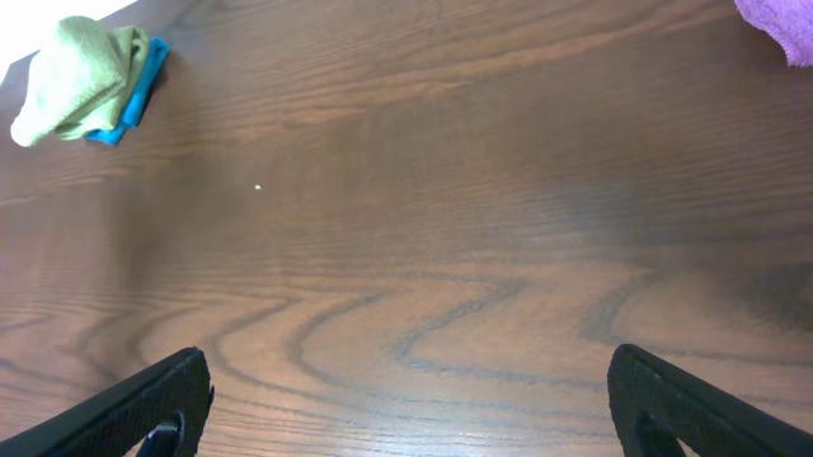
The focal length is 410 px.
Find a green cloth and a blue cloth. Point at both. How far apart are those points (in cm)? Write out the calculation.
Green cloth: at (89, 61), depth ≈ 52.1 cm
Blue cloth: at (108, 137), depth ≈ 55.9 cm
Difference across the image ≈ 8.9 cm
Depth difference = 55.9 − 52.1 = 3.8 cm
Distance = √(difference across the image² + depth difference²) = √(8.9² + 3.8²) = 9.7 cm
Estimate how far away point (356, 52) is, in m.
0.43
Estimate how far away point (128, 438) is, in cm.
7.3
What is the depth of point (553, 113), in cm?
32.1
